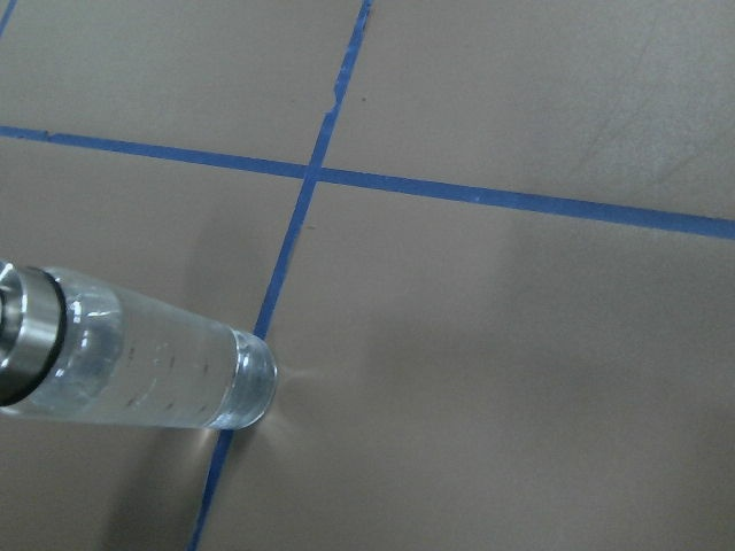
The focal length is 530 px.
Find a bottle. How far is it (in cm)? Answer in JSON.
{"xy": [95, 350], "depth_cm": 20.5}
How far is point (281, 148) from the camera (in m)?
0.37
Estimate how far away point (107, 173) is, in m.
0.42
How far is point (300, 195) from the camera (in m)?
0.35
